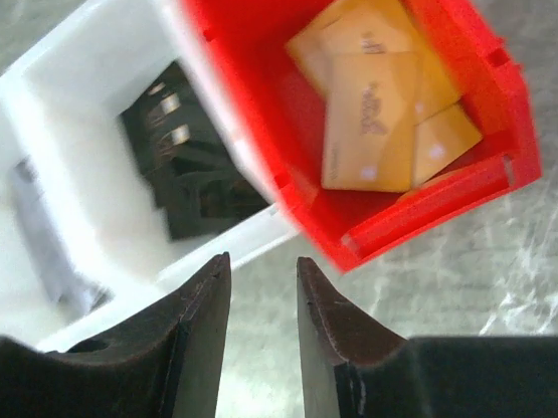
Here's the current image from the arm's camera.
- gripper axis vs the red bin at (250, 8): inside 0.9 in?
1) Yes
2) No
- 1)
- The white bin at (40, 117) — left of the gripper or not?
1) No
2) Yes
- 2)
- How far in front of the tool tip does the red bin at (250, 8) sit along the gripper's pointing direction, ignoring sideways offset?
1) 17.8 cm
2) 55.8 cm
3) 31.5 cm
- 1)
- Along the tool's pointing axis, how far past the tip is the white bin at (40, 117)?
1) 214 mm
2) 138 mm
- 2)
